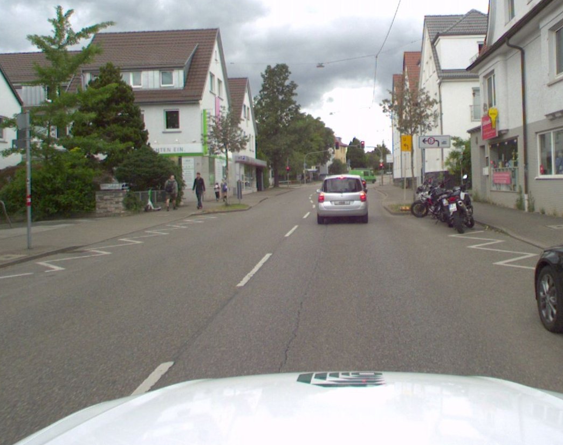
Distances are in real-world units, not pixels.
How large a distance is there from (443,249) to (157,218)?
46.6 feet

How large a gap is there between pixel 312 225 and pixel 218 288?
931cm

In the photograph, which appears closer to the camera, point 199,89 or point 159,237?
point 159,237

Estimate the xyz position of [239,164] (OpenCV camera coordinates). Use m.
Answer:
(-3.69, -5.34, 48.36)

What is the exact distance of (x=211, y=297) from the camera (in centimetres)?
705

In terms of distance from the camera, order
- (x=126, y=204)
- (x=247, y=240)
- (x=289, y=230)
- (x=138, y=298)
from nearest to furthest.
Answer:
(x=138, y=298), (x=247, y=240), (x=289, y=230), (x=126, y=204)

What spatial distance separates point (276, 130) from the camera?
75.9 meters

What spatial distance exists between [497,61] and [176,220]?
1408 centimetres

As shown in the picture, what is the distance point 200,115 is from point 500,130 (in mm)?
21272

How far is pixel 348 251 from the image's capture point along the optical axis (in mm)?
10663

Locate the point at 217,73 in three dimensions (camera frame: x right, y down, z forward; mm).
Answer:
(-4730, -11229, 39612)

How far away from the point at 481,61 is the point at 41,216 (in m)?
19.4

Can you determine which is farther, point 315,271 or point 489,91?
point 489,91

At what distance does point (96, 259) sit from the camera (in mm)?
11387

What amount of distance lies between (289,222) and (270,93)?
2319 inches

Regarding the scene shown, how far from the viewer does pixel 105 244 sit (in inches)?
566

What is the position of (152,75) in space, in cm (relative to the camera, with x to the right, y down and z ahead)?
(-854, -983, 3557)

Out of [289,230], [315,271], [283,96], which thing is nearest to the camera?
[315,271]

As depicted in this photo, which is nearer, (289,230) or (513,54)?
(289,230)

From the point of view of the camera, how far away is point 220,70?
4068cm

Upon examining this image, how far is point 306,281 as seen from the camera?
25.4 feet

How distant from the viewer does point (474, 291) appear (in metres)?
6.71

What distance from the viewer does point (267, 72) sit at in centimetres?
7514
